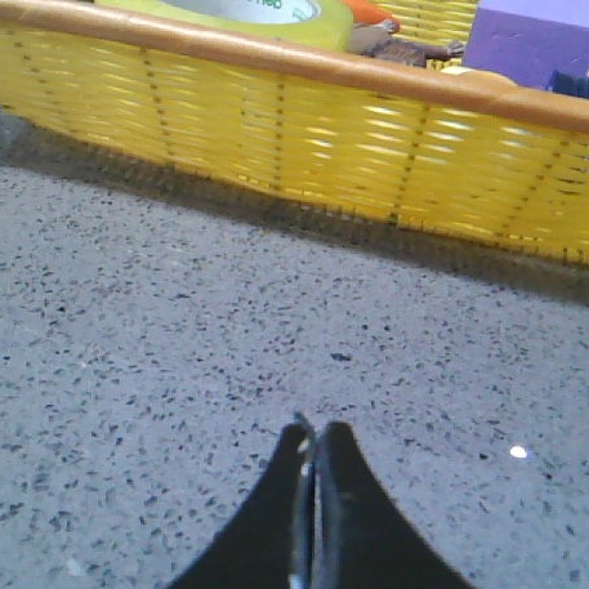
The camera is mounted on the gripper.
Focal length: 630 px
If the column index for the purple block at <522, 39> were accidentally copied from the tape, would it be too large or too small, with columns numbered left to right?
Too small
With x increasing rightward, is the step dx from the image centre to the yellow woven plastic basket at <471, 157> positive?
Yes
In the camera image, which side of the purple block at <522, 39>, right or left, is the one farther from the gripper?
Right
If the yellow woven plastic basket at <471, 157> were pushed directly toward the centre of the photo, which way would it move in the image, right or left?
Left
